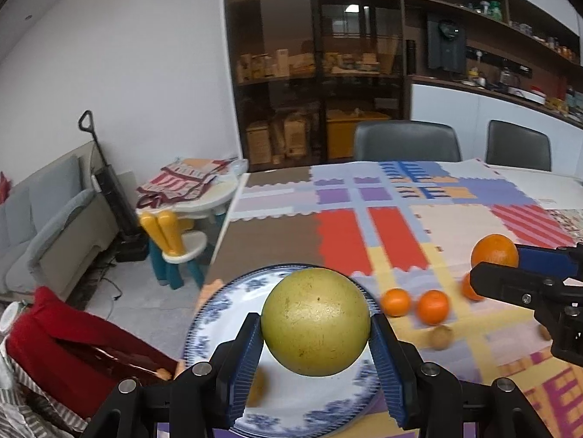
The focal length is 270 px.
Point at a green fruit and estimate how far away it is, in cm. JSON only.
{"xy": [314, 317], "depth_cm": 9.8}
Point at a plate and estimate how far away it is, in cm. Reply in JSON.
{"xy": [300, 408], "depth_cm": 20.4}
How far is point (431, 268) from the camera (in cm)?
34.7
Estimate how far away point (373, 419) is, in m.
0.198
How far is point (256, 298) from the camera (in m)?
0.315
